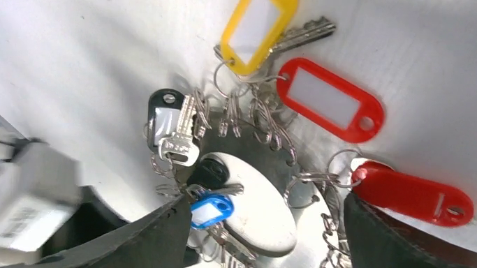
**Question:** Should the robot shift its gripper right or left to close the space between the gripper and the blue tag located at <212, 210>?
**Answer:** Left.

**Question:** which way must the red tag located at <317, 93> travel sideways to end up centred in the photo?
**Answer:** Left.

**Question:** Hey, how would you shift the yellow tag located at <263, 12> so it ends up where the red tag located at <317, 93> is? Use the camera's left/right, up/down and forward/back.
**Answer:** Right: 2.2 cm; down: 3.2 cm; forward: 0.4 cm.

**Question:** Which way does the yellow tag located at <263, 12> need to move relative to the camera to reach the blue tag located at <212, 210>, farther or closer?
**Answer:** Farther.

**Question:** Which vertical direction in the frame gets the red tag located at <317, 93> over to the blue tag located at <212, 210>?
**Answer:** Down.

